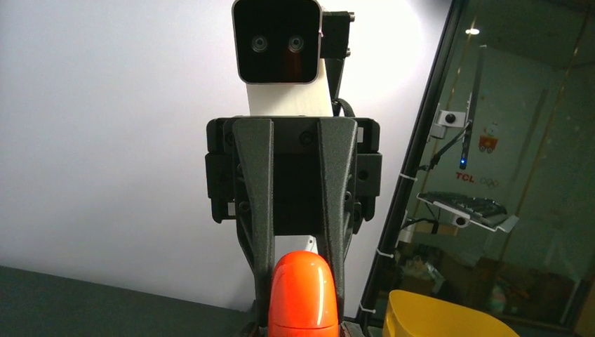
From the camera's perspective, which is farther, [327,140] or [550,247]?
[550,247]

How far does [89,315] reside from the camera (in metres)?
0.616

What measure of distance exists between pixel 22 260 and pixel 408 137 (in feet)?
3.294

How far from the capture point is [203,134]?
28.76 inches

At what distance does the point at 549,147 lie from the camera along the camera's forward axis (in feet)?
8.487

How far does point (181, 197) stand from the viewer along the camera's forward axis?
0.752 m

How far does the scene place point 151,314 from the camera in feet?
2.177

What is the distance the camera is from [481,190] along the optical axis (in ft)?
8.660

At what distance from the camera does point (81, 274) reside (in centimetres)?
76.4

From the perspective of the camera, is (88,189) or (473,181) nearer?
(88,189)

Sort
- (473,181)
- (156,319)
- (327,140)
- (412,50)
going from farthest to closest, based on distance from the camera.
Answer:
1. (473,181)
2. (412,50)
3. (156,319)
4. (327,140)

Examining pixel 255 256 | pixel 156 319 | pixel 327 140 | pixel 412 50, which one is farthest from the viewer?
pixel 412 50

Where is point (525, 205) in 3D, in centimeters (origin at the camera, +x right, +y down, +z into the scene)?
(199.8, 30.3, 267.2)

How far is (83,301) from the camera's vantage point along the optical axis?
65.4 cm

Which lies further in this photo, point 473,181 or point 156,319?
point 473,181

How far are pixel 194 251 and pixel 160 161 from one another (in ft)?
0.793

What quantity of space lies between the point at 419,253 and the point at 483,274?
2.084 ft

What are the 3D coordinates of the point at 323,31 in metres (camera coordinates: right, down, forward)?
(0.012, -0.072, 0.158)

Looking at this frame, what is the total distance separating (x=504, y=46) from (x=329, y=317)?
10.097 feet

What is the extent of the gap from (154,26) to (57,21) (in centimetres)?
20.8

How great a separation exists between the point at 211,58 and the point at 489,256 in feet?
9.869

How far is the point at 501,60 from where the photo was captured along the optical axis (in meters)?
2.474

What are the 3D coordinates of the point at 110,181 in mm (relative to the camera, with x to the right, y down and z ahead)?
(-460, 25, 735)
